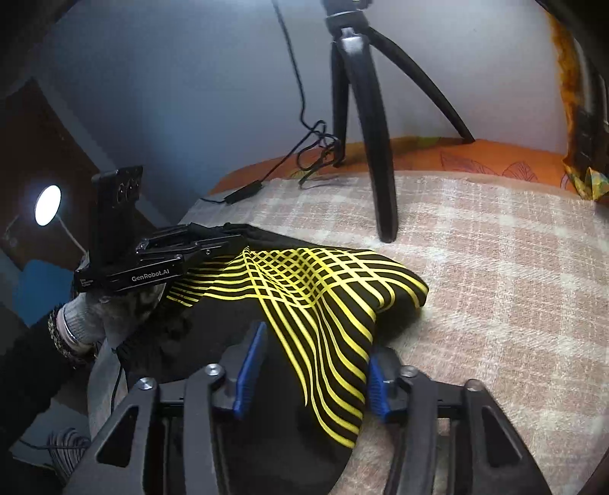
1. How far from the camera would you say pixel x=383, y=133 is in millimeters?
134 mm or so.
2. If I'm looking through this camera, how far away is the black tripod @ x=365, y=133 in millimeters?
Somewhere near 138 mm.
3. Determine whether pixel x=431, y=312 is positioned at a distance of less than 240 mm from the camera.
Yes
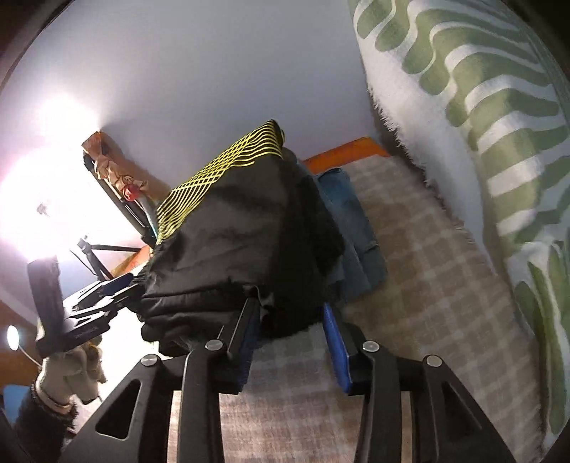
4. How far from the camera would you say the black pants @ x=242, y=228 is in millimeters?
177 mm or so.
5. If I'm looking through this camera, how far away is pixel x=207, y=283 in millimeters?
Somewhere near 160 mm.
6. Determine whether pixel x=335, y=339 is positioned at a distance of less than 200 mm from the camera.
Yes
